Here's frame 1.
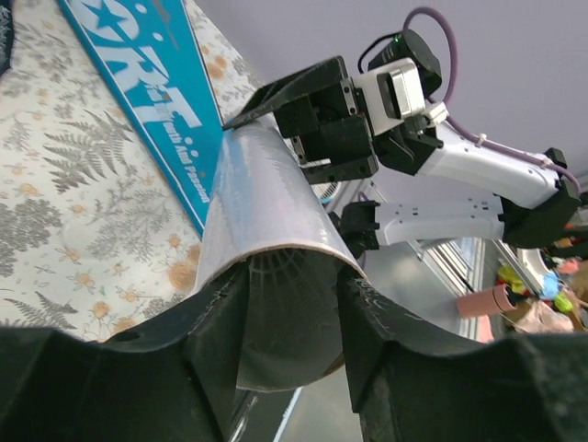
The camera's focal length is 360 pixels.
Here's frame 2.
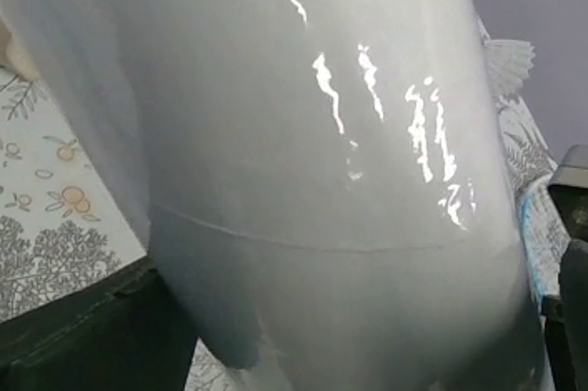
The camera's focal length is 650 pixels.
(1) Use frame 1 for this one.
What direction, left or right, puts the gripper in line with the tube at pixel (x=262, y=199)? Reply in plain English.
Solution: The lateral correction needed for the tube at pixel (x=262, y=199) is to the left.
